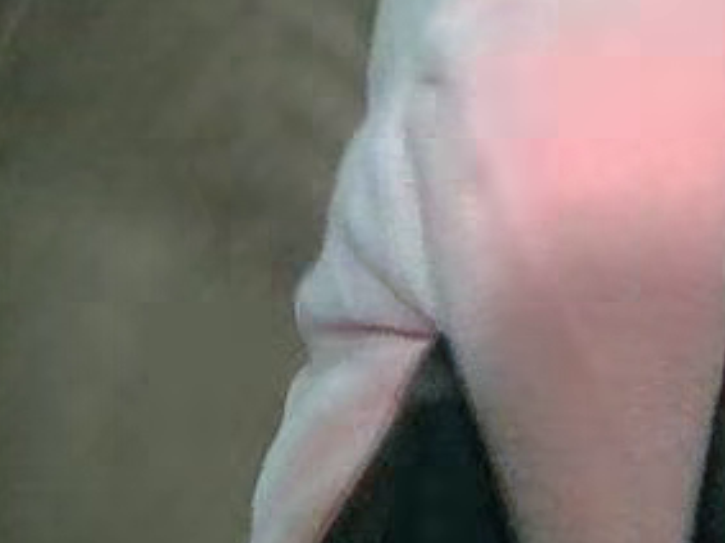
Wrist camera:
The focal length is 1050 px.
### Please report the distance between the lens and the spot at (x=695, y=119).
81 mm or so.

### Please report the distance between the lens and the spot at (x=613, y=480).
67 mm or so.

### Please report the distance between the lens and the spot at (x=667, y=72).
83 mm or so.

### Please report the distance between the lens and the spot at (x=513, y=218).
75 mm or so.

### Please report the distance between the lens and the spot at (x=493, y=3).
95 mm or so.

